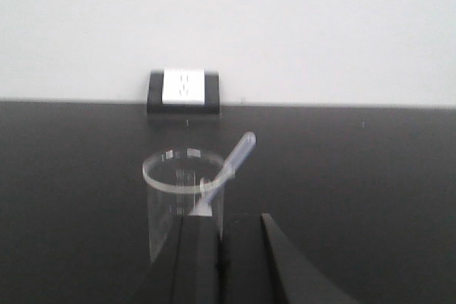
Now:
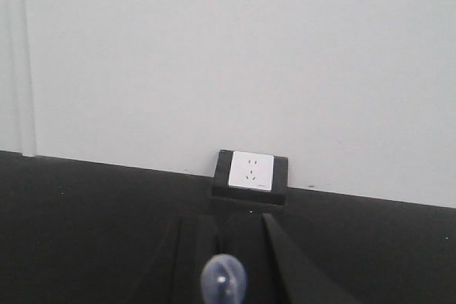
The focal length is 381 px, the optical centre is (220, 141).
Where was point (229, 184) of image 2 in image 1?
[163, 101]
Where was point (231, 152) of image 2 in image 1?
[162, 71]
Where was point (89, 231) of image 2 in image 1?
[21, 147]
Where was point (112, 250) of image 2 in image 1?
[48, 159]
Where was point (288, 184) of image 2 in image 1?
[221, 99]
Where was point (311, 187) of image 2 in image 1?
[243, 98]
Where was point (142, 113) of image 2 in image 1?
[64, 38]
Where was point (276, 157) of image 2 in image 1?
[207, 71]
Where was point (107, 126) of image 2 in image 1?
[27, 55]
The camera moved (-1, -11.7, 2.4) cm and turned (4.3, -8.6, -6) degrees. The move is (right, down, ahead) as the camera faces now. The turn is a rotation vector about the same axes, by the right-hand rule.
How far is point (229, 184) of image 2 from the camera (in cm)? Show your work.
Match in image 1: (163, 101)
Lens distortion: small
With the camera's turn undone = (163, 101) rotated by (-4.3, 8.6, 6) degrees = (224, 127)
Shift in y = 127 − 184 = -57 px
Pixels from centre = 127 − 141 = -14 px
Depth = (focal length × move down − pixels from centre × move ahead) ÷ shift = (381 × (-11.7) − (-14) × 2.4) ÷ (-57) = (-4457.7 − (-33.6)) ÷ (-57) = -4424.1 ÷ (-57) = 77.6 cm
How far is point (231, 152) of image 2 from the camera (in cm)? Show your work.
Match in image 1: (162, 71)
Lens distortion: small
With the camera's turn undone = (162, 71) rotated by (-4.3, 8.6, 6) degrees = (226, 98)
Shift in y = 98 − 152 = -54 px
Pixels from centre = 98 − 141 = -43 px
Depth = (focal length × move down − pixels from centre × move ahead) ÷ shift = (381 × (-11.7) − (-43) × 2.4) ÷ (-54) = (-4457.7 − (-103.2)) ÷ (-54) = -4354.5 ÷ (-54) = 80.6 cm
